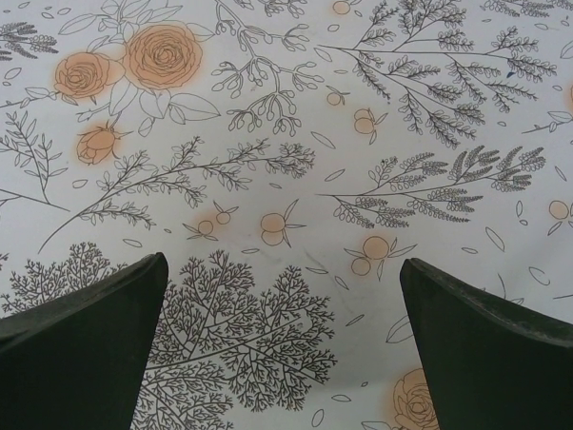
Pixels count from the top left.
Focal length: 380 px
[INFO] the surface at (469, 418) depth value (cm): 9
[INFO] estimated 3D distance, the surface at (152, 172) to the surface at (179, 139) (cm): 2
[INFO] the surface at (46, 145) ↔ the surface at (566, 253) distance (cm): 25
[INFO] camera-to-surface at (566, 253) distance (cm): 17
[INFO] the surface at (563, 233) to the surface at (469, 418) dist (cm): 12
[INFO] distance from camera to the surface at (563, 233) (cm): 17
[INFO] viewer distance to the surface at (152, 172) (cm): 18
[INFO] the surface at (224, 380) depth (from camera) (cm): 15
